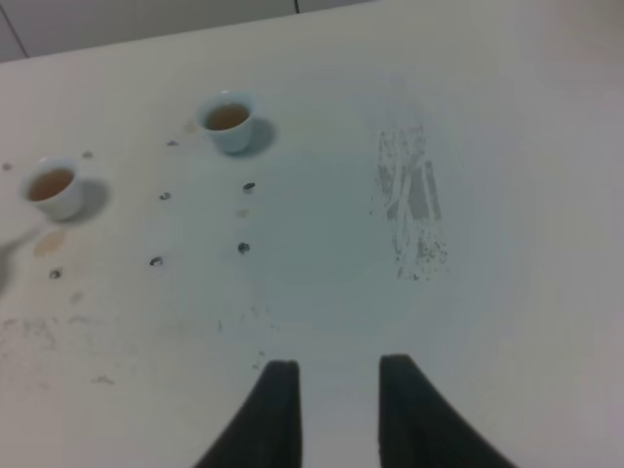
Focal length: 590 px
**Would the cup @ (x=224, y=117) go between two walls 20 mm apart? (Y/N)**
N

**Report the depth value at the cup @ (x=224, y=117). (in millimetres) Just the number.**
538

